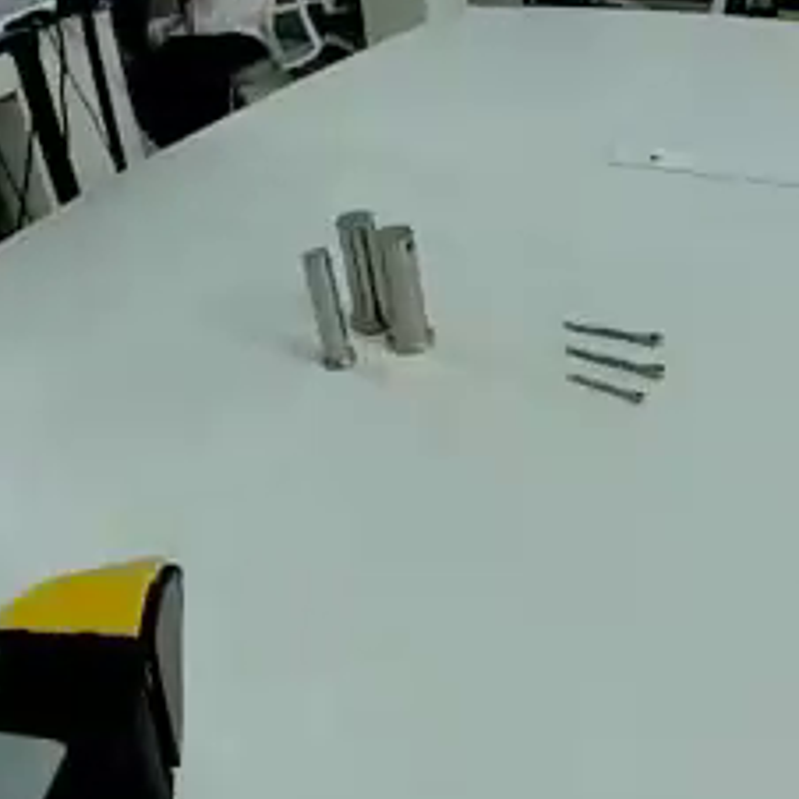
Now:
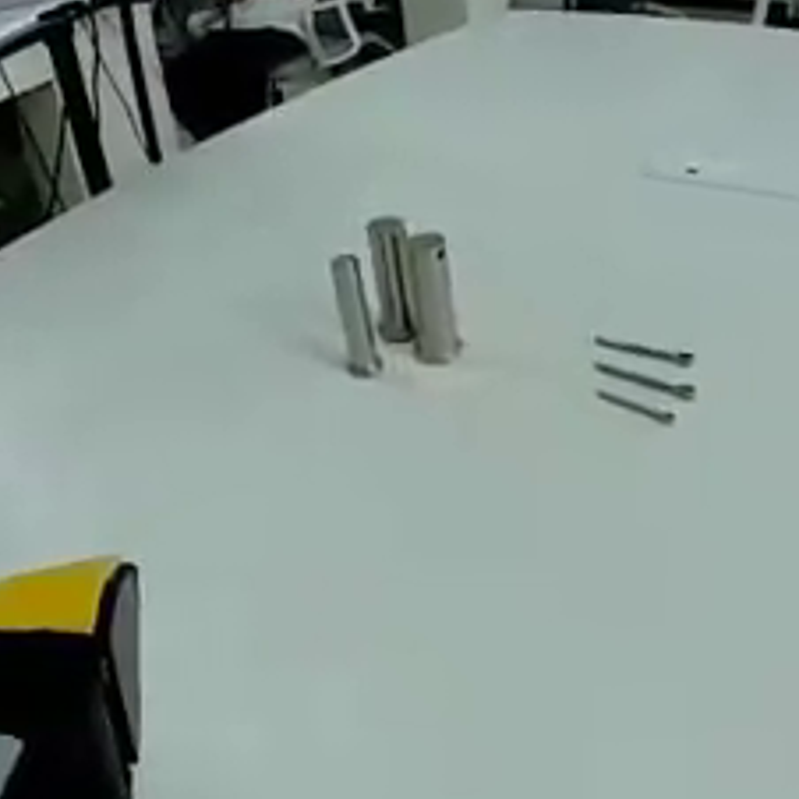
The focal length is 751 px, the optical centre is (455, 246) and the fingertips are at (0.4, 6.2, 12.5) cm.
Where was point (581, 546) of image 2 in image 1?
[558, 527]
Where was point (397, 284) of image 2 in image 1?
[368, 276]
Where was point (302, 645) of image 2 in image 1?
[289, 634]
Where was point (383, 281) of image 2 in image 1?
[354, 273]
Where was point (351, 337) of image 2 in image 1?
[325, 330]
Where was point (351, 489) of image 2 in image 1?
[331, 479]
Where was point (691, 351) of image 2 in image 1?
[659, 332]
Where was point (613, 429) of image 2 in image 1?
[585, 414]
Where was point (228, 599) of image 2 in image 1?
[214, 592]
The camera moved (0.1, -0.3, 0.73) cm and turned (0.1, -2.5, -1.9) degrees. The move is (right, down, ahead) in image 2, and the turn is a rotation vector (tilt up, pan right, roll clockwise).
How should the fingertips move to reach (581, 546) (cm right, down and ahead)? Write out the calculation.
Same point in image 1: (558, 527)
Lens distortion: too large to triangulate
Depth ≈ 26.1 cm
Right of the camera ≈ 4.7 cm
Down from the camera ≈ 11.1 cm
From the fingertips = (right, down, depth) − fingertips = (4.7, 11.1, 26.1) − (0.4, 6.2, 12.5) = (4.3, 4.9, 13.6) cm
Is that point where the fingertips would close? no
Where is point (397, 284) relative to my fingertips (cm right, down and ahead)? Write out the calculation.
Same point in image 1: (368, 276)
Lens distortion: small
Corrected for the turn = (368, 276) rotated by (-0.1, 2.5, 1.9) degrees = (400, 275)
Parallax in y = 275 − 284 = -9 px, too small to triangulate
Depth ≈ 38.4 cm
Right of the camera = (x − centre x) × depth ÷ focal length = (397 − 455) × 38.4 ÷ 751 = -3.0 cm
Down from the camera = (y − centre y) × depth ÷ focal length = (284 − 246) × 38.4 ÷ 751 = 1.9 cm
From the fingertips = (right, down, depth) − fingertips = (-3.0, 1.9, 38.4) − (0.4, 6.2, 12.5) = (-3.4, -4.3, 25.9) cm
Is that point where the fingertips would close? no
